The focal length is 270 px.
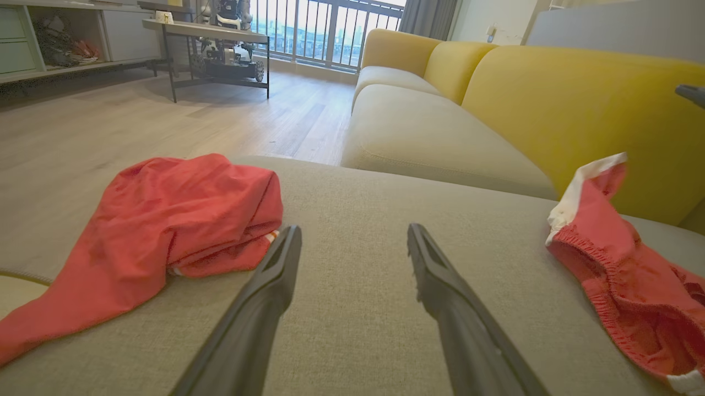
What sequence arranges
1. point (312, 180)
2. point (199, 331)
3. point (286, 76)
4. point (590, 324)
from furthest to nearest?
point (286, 76) > point (312, 180) > point (590, 324) > point (199, 331)

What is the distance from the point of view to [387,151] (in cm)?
68.8

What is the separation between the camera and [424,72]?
229.1 cm

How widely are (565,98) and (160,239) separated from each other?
37.77 inches

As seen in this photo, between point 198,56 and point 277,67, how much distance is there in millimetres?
1136

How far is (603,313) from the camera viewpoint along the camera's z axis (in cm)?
24.5

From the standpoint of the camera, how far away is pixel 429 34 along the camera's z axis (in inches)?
111.16

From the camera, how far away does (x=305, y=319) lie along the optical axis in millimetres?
215

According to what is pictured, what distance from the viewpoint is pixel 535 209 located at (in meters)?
0.43

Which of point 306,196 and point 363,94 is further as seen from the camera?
point 363,94

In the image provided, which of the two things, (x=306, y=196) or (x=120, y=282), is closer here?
(x=120, y=282)

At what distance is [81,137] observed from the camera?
1.16 metres

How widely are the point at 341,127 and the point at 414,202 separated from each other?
1.44m

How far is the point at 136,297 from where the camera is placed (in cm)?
20.1

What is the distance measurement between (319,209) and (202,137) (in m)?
1.23

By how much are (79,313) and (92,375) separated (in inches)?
2.01

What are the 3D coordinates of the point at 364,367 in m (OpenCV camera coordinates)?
(0.010, 0.128, 0.192)

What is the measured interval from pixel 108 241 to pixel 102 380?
109 millimetres

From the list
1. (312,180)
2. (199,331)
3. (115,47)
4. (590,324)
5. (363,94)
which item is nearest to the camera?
(199,331)

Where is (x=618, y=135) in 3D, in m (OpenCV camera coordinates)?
(0.591, -0.118, 0.569)

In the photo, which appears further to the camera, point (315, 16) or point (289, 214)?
point (315, 16)

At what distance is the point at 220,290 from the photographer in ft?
0.73

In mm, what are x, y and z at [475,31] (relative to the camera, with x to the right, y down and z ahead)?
(975, -1241, 2082)
